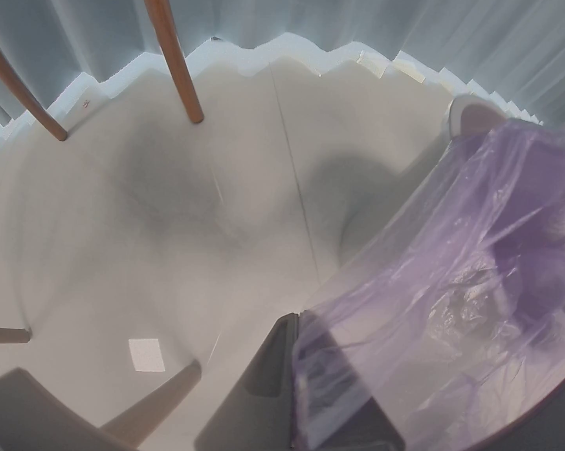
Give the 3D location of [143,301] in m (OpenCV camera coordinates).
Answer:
(-0.209, 0.116, 0.266)

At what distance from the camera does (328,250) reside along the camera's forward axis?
1.040 ft

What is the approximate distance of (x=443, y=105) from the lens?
1.551 ft

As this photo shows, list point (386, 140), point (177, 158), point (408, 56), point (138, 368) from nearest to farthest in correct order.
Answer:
point (138, 368) < point (177, 158) < point (386, 140) < point (408, 56)

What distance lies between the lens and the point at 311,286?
0.300m

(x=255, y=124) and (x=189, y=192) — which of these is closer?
(x=189, y=192)

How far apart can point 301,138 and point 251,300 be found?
299mm

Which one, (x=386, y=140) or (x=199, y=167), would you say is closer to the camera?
(x=199, y=167)

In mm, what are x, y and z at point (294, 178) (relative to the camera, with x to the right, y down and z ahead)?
(19, -80, 343)

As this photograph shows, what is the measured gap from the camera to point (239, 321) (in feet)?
0.902

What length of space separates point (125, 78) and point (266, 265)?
577 mm

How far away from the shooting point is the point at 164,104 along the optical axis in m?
0.359

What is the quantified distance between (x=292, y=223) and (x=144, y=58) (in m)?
0.583

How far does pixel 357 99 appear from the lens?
42.0 cm

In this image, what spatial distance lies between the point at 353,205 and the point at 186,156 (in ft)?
1.016

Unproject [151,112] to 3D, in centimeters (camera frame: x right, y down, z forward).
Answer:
(-27.9, -23.3, 35.1)

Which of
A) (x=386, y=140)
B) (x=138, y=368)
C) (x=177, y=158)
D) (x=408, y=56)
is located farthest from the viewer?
(x=408, y=56)

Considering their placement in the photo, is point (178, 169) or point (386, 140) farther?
point (386, 140)

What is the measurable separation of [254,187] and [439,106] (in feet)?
2.072

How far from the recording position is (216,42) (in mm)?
428

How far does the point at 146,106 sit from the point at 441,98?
2.796 feet

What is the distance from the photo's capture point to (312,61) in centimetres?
44.6

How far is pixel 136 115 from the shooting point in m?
0.345
